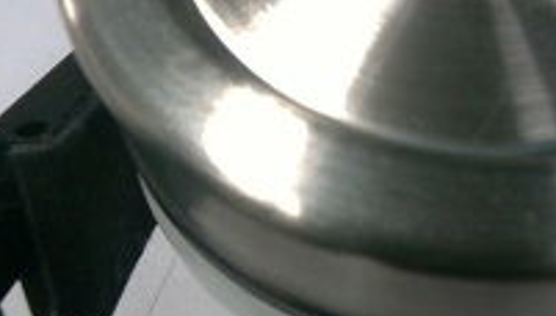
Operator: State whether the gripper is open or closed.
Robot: It can't be told from this picture, as only a black part at the left edge is in view.
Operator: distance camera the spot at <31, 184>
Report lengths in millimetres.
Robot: Maybe 76 mm.
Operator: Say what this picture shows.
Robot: It is a close-up of a round, shiny brushed-metal object, possibly a lid, with a black part at the left edge.
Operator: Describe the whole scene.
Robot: A round, silver-coloured metal object with a raised rim fills most of the view, with bright reflections on its brushed surface. A black part with a small dark hole is at the left edge. The surface behind them is pale.
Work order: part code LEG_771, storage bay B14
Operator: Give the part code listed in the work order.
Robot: The part code is LEG_771.
